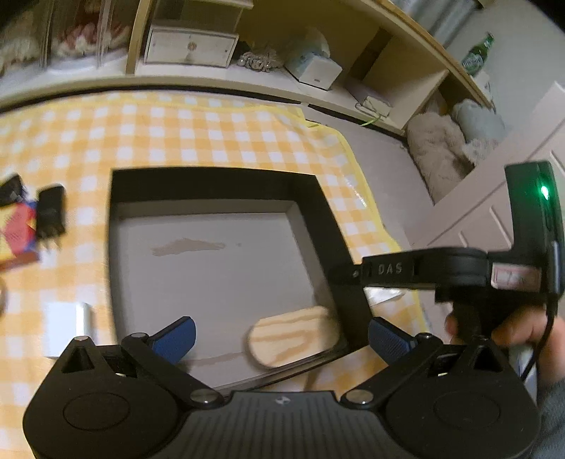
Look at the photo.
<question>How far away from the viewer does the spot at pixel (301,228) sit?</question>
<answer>29.9 centimeters.</answer>
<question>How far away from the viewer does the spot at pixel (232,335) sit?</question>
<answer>22.1 centimeters.</answer>
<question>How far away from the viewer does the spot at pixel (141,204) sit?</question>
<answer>21.2 centimeters.</answer>
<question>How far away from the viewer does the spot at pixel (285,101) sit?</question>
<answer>47.8 centimeters.</answer>
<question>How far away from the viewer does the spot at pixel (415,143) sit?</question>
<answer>59.6 centimeters.</answer>
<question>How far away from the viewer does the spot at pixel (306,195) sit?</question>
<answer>27.4 centimeters.</answer>
